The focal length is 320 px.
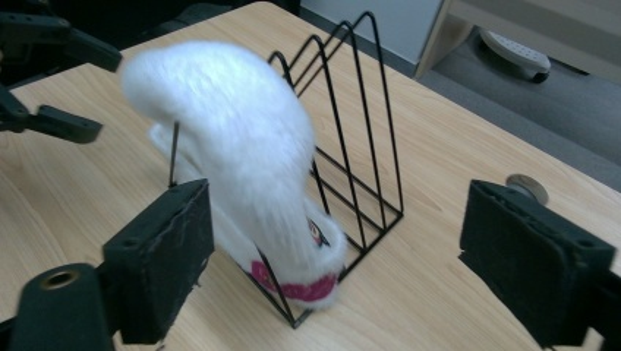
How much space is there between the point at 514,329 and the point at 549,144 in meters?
1.35

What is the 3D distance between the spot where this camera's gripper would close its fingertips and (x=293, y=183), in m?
0.09

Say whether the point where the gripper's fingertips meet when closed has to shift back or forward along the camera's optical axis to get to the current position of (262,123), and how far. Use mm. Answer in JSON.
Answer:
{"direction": "forward", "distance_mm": 85}

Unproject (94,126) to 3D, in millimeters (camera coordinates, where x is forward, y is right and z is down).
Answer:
(240, -164, -37)

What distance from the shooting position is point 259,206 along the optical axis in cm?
19.7

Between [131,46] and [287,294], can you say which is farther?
[131,46]

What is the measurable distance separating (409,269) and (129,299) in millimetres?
278

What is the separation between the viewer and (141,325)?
0.215 feet

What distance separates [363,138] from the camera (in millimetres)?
404

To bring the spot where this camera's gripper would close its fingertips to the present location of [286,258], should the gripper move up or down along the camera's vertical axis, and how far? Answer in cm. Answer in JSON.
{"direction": "down", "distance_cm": 5.1}

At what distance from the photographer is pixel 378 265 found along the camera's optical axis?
0.30m

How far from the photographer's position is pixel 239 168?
192 mm

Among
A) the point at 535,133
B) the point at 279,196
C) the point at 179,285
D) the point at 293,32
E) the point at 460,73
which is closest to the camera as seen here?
the point at 179,285

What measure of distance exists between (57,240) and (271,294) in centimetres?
20.2

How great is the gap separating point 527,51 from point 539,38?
509 millimetres

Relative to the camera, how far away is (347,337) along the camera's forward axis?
0.26 metres

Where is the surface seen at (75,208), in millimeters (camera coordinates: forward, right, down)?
(309, -230, 33)

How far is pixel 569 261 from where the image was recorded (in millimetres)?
62

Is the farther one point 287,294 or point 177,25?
point 177,25

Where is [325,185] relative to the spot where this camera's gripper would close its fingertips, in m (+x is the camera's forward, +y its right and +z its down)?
(0.239, 0.009, 0.004)

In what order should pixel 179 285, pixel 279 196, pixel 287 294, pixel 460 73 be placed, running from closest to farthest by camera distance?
1. pixel 179 285
2. pixel 279 196
3. pixel 287 294
4. pixel 460 73

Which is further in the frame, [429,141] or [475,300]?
[429,141]

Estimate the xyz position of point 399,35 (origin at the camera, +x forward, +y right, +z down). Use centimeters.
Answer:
(144.5, 40.7, -63.7)

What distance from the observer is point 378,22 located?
1477 millimetres

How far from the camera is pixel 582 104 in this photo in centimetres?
149.8

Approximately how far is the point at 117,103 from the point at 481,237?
1.465 feet

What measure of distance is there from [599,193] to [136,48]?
655 millimetres
